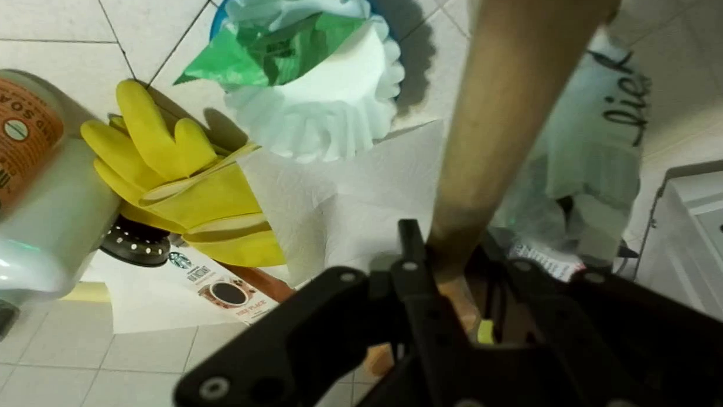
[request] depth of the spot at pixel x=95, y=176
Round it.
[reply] It's about 36 centimeters away.
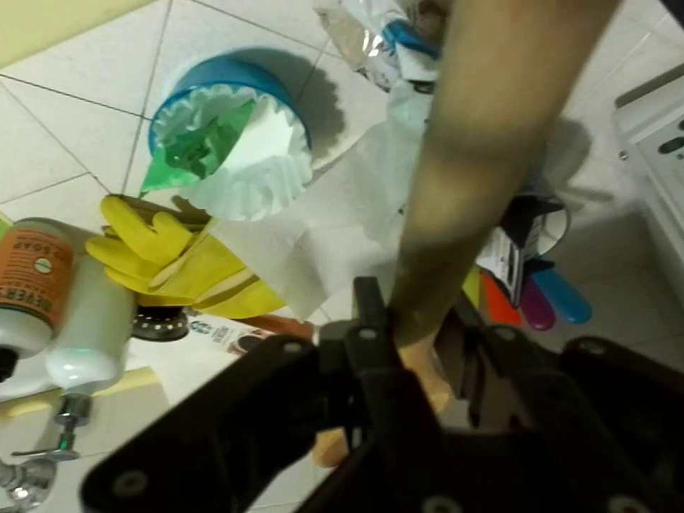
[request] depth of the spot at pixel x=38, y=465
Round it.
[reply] It's about 75 centimeters away.
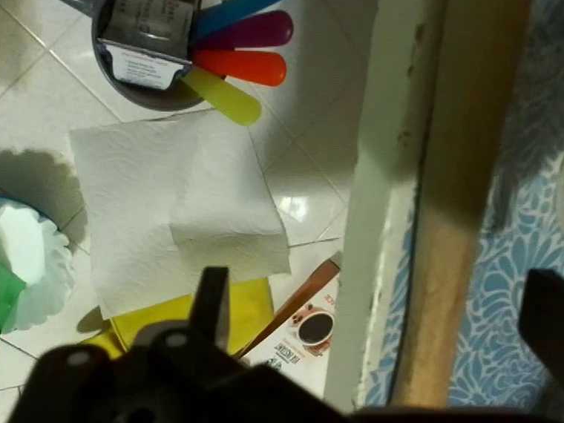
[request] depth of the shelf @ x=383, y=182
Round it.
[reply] It's about 16 centimeters away.
